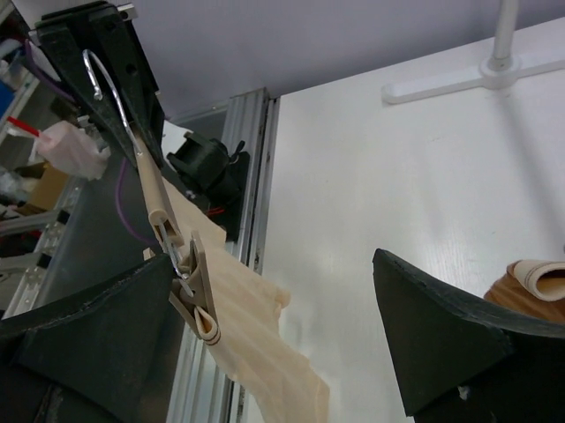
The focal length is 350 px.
(1) How much do the fingers need to go left or right to get in line with the clip near (x=190, y=295)?
Solution: I'd say 3.9 centimeters left.
